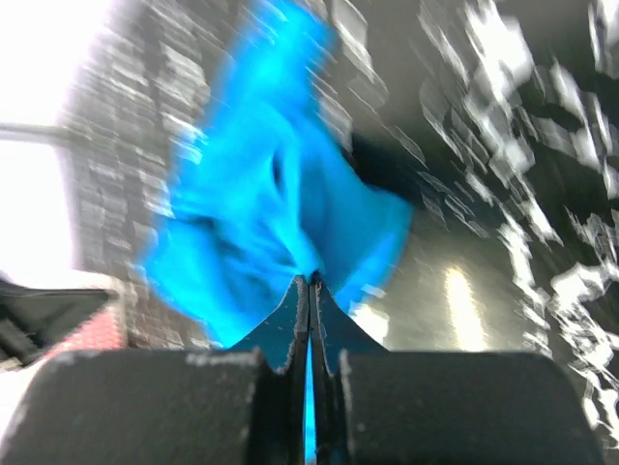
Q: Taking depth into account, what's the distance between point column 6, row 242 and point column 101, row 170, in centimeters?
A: 25.9
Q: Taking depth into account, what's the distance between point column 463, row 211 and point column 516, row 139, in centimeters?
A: 5.3
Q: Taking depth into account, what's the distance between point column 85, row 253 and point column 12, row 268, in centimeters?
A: 13.3
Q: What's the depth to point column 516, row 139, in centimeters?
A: 22.5
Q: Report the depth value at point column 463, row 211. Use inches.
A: 9.8
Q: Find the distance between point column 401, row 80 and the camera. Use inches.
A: 10.9
